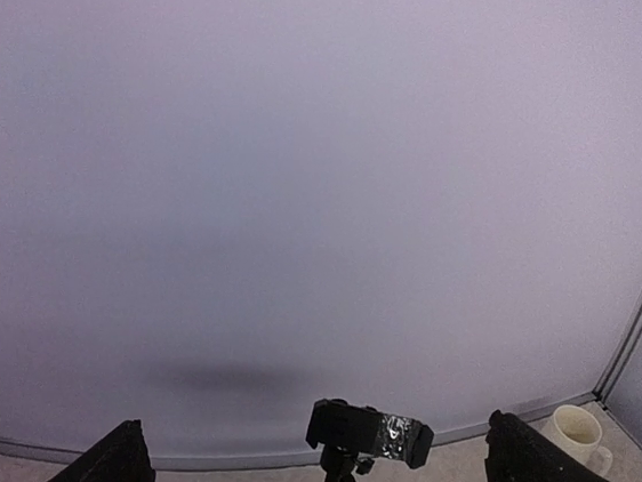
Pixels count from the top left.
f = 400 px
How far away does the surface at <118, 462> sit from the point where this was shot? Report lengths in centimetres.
~7.6 cm

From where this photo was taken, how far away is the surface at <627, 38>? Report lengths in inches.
~15.7 in

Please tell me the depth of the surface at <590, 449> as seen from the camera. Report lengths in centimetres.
~43.9 cm

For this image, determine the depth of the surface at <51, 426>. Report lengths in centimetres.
~41.8 cm

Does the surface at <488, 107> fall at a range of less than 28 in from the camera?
yes

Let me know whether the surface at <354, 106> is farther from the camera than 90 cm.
no

